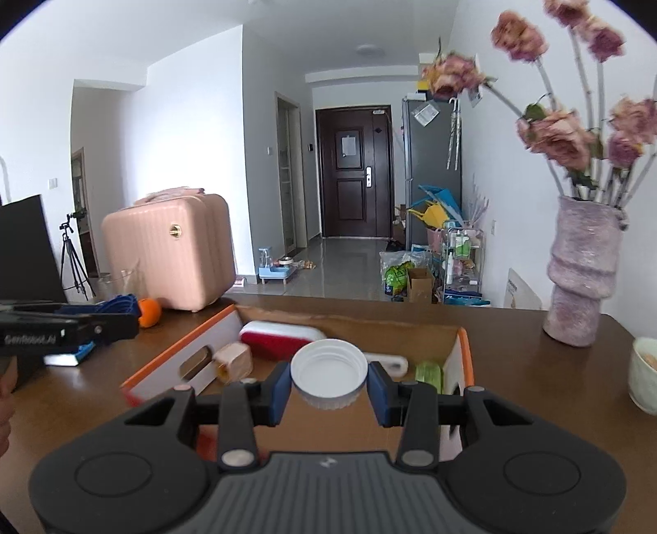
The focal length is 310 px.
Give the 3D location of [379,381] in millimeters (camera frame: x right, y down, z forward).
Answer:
(18, 32, 110)

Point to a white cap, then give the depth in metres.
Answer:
(329, 372), 0.133 metres

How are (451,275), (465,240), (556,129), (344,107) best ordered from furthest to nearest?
(344,107) → (451,275) → (465,240) → (556,129)

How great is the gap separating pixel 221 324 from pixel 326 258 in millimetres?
3416

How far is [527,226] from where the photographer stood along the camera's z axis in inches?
42.86

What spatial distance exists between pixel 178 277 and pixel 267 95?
3.10 metres

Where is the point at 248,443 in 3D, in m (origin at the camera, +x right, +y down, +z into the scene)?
(-0.019, 0.033, 0.062)

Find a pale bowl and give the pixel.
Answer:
[645,374]

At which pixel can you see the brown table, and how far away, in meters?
(534, 370), 0.353 meters

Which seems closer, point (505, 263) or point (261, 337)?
point (261, 337)

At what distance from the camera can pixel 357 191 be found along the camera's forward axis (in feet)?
14.88

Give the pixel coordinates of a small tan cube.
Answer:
(234,362)

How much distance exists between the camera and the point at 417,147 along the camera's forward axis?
2.58 m

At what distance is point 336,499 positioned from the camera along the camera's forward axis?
45 millimetres

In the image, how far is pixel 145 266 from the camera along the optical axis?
555 millimetres

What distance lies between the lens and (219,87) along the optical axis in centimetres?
227.2

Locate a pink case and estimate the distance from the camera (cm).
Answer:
(173,251), 52.7 cm

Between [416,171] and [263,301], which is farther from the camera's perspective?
[416,171]

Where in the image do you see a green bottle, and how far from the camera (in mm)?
(429, 374), 329 mm

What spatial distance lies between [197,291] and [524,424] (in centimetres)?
57.9

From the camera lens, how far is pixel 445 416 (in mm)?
87

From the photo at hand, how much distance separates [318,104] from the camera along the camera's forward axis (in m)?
4.10

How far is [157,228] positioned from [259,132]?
107.59 inches
